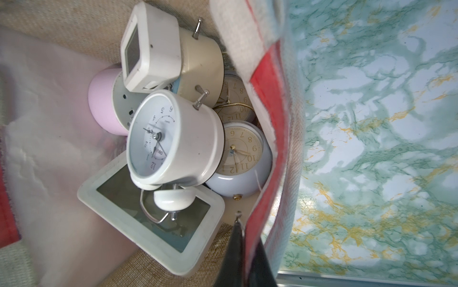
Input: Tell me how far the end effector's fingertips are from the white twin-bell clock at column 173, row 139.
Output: 7.5 centimetres
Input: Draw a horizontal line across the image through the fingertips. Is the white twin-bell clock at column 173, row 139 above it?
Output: yes
